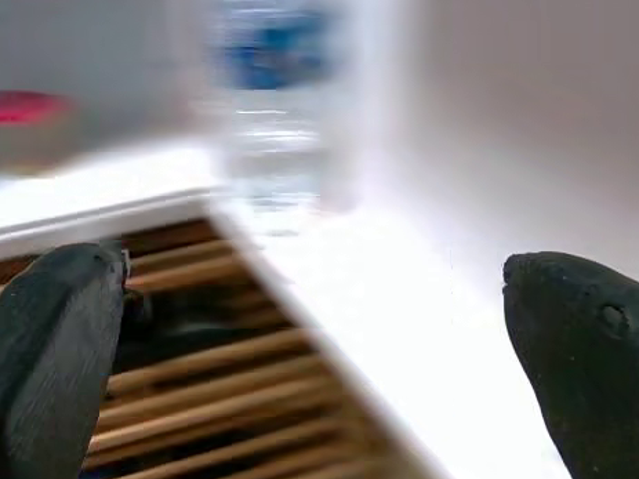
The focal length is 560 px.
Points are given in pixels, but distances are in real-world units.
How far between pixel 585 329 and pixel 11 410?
72mm

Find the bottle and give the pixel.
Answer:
(284, 65)

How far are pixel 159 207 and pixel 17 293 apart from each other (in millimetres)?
397

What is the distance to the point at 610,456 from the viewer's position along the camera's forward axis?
79 millimetres

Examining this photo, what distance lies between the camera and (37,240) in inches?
17.22

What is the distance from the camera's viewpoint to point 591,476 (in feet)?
0.27

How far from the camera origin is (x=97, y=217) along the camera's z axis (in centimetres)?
44.5

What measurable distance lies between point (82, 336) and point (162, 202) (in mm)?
398

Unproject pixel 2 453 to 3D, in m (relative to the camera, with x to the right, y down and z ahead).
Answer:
(-0.033, 0.022, 0.057)

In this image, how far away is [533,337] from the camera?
0.312ft

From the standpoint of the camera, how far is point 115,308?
8.9 centimetres

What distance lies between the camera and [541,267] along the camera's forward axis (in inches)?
3.58

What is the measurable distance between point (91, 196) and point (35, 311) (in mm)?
426

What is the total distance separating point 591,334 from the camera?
78 mm

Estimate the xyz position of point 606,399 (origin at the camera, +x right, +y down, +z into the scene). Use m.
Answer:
(0.037, 0.021, 0.077)
